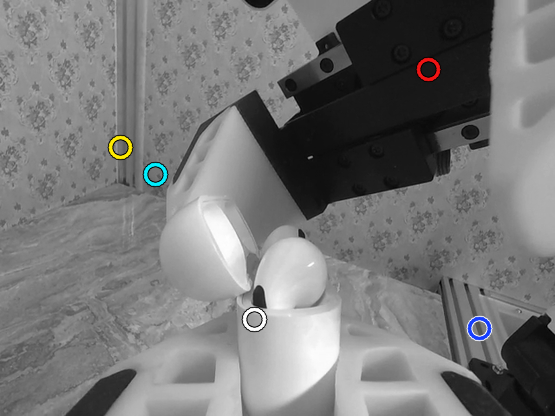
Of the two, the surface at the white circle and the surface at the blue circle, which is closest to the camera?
surface at the white circle

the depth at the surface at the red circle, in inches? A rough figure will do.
4

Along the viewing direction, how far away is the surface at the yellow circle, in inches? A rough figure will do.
30

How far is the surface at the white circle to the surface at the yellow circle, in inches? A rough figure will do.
31

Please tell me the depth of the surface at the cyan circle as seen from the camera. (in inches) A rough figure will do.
31

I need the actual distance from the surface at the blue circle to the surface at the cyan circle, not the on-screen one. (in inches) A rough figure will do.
28

